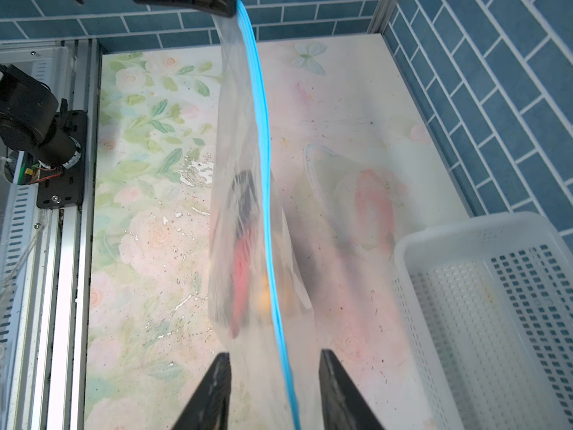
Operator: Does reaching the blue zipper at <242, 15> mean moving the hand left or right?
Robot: left
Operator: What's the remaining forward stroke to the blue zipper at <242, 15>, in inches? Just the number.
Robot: 4.0
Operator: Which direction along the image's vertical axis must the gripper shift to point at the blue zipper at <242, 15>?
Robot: up
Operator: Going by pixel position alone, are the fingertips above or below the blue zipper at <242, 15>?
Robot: below
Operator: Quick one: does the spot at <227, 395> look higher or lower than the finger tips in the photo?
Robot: lower
